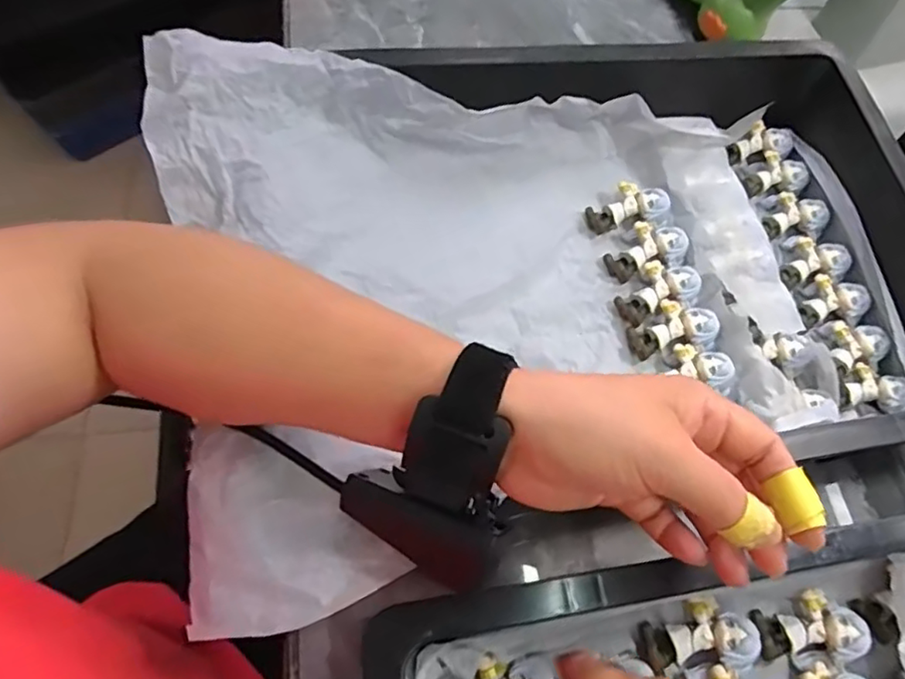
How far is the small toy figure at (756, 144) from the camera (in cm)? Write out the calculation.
Edge pixels: (726, 149), (794, 144)
True span ≈ 5.7 cm
Span in pixels = sqrt((794 - 726)^2 + (149 - 144)^2) = 68 px
Focal length ≈ 600 px
Distance from the camera = focal length * true span / span in pixels = 600 * 5.7 / 68 = 50.3 cm
